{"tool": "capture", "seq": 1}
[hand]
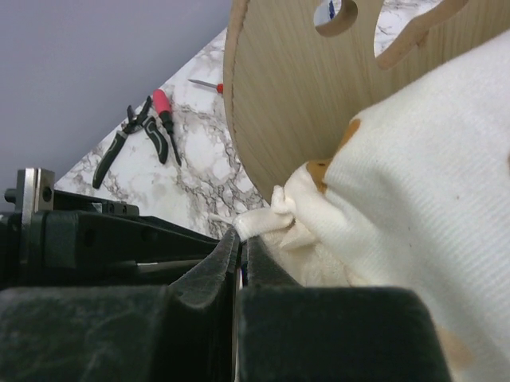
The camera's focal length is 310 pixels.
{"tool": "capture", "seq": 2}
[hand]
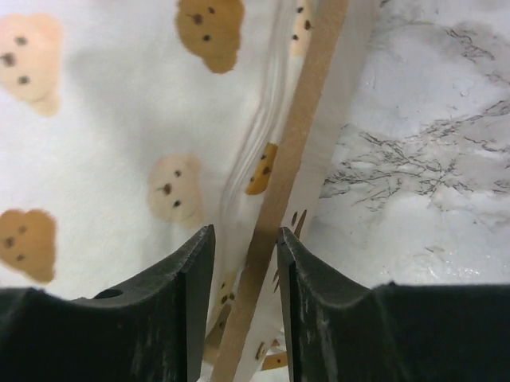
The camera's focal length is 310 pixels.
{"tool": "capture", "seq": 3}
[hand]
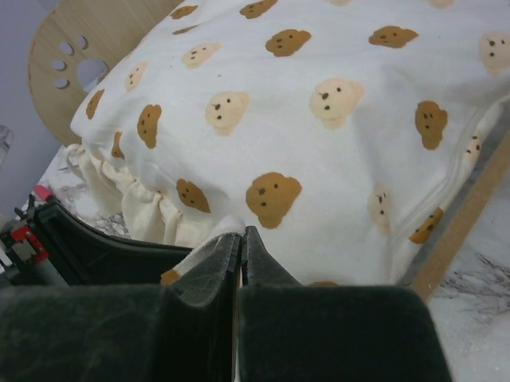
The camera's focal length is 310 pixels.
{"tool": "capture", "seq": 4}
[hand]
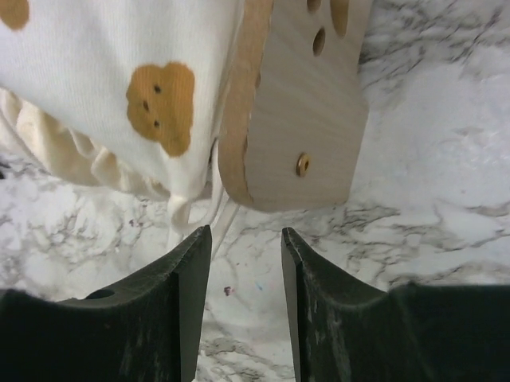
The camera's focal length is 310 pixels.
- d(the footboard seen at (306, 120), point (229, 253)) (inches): 7
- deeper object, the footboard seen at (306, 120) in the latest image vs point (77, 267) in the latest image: point (77, 267) in the latest image
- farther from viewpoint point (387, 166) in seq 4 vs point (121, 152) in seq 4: point (387, 166) in seq 4
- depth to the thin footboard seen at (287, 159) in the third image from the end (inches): 6
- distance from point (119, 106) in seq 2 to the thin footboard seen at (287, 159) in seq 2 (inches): 3
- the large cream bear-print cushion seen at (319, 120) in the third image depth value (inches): 9
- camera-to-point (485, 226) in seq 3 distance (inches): 13
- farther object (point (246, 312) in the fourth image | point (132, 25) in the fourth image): point (246, 312) in the fourth image
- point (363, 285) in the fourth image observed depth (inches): 3
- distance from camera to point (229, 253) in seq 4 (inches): 12
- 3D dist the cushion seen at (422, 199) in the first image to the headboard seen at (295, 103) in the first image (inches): 3
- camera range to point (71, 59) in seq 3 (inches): 16
